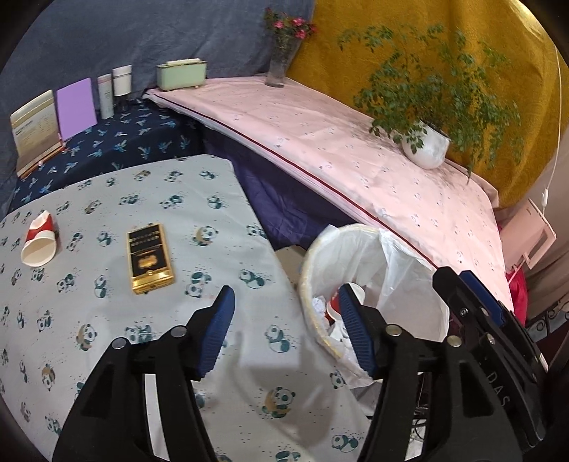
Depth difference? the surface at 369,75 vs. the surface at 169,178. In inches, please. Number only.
14.8

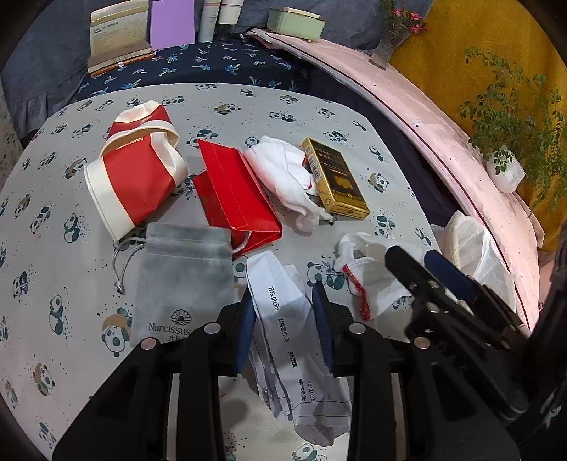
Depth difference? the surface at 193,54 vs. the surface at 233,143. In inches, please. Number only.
8.7

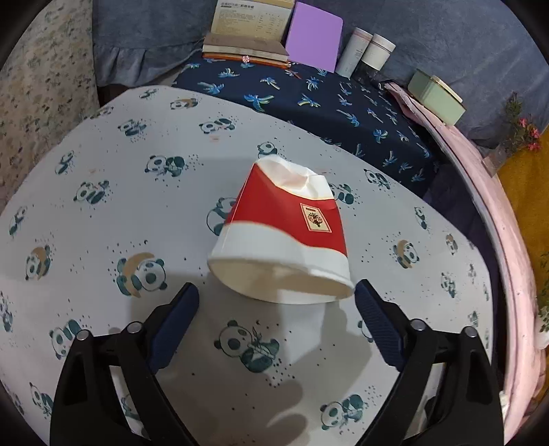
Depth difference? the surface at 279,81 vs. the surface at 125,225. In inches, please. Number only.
9.5

